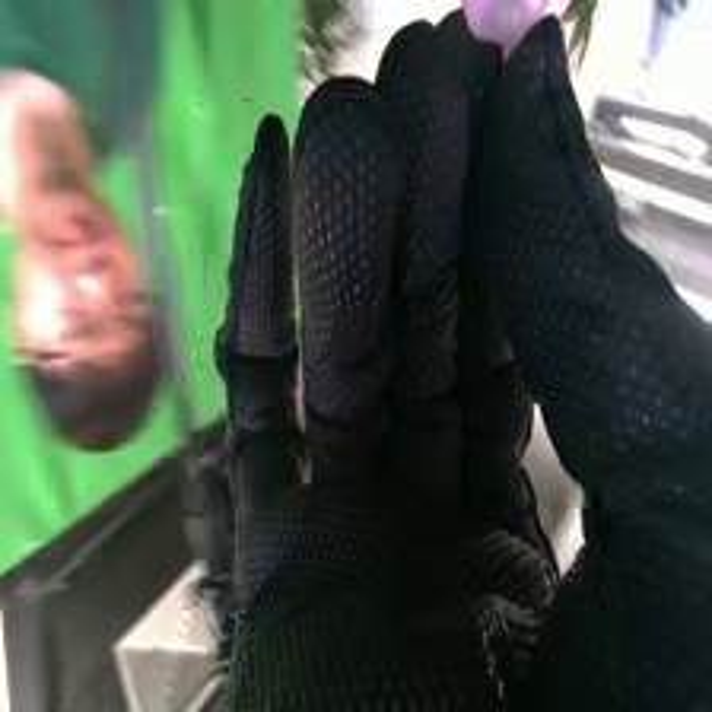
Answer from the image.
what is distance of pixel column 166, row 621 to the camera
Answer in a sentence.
It's 7.3 ft away.

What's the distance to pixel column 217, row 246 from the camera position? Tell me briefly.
Maybe 4.4 ft.

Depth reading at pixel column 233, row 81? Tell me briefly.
Close to 4.0 ft.

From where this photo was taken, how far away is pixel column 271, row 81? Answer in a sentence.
I'd estimate 4.2 ft.

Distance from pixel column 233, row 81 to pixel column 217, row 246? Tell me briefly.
Looks like 1.1 ft.

